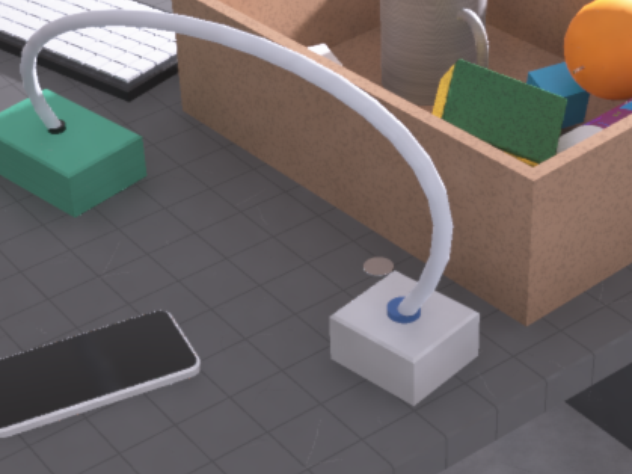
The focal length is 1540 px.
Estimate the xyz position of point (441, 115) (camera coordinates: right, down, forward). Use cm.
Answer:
(8.9, -8.7, 111.2)

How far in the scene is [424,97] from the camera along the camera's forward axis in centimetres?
130.5

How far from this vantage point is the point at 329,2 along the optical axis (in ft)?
4.500

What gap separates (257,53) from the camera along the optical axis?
90.7cm

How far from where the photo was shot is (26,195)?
1.228 meters

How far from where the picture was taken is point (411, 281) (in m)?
1.053

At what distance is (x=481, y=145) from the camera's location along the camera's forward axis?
1.039 metres

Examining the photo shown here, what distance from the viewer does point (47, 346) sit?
106.0cm

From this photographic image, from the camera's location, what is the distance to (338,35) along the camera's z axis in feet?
4.586

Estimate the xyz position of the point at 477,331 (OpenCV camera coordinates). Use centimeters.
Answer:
(10.6, 6.2, 103.3)

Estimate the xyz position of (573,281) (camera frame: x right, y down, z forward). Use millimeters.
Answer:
(178, 31, 1088)

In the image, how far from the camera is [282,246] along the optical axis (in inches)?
45.62
